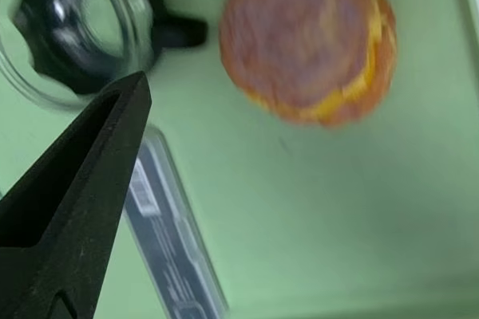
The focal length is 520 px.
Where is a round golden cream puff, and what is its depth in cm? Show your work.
Position in the image: (306, 40)
Endpoints: (219, 45), (396, 37)
Apparent size = √((396 − 219)² + (45 − 37)²) = 177 px
Physical size ≈ 7.5 cm
Distance from the camera = focal length × physical size ÷ apparent size = 520 × 7.5 ÷ 177 = 22.0 cm
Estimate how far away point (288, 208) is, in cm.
28.7
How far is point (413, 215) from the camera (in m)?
0.271
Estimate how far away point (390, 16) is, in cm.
23.2
